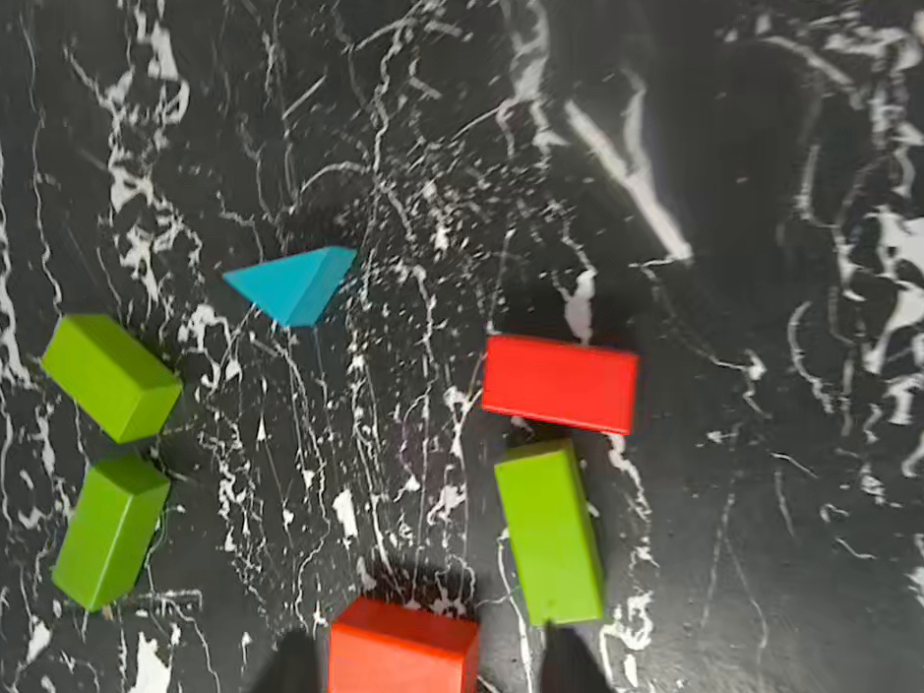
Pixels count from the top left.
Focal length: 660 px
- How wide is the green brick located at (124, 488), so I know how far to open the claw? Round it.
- Roughly 4 cm
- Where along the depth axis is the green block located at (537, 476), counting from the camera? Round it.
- Roughly 26 cm
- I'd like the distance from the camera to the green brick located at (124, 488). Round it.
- Roughly 32 cm
